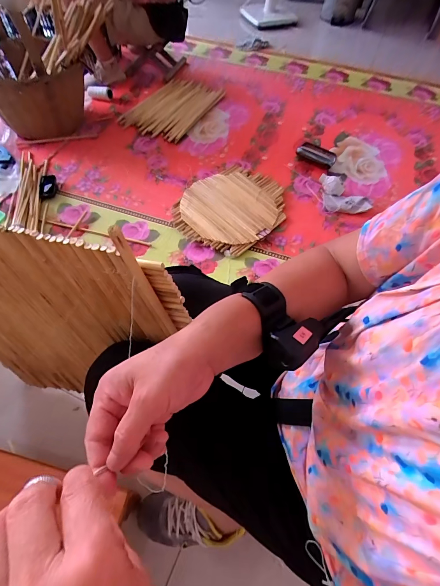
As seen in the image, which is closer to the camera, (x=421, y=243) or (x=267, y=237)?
(x=421, y=243)

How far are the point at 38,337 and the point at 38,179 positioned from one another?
29.51 inches

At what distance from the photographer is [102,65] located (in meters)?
1.194

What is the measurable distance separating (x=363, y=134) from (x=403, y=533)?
151.1 centimetres

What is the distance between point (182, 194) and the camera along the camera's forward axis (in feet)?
3.458

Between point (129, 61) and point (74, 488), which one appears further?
point (129, 61)

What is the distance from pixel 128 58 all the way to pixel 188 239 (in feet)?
3.204

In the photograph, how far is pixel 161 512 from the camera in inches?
22.74

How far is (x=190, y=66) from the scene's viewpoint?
1.255 meters

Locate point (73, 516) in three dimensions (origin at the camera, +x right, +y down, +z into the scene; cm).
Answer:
(-7.4, 11.2, 15.1)

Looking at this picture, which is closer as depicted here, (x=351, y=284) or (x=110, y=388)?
(x=110, y=388)

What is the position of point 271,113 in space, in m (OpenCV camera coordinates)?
(0.213, -0.747, 1.256)

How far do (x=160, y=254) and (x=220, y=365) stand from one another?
725mm

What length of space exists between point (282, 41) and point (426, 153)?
2.978 ft

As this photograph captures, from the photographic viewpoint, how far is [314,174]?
111.9 cm

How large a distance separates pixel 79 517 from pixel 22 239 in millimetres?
273

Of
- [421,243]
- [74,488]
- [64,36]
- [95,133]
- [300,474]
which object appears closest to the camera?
[74,488]

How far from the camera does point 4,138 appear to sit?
0.970m

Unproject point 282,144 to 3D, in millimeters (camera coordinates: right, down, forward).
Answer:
(251, -601, 1223)

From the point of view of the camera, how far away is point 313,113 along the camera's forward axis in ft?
4.326

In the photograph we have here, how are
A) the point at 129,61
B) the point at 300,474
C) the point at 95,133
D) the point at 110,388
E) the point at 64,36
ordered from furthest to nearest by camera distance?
the point at 129,61 → the point at 95,133 → the point at 64,36 → the point at 300,474 → the point at 110,388

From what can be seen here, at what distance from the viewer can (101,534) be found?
143 mm

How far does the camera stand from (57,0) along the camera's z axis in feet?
2.978
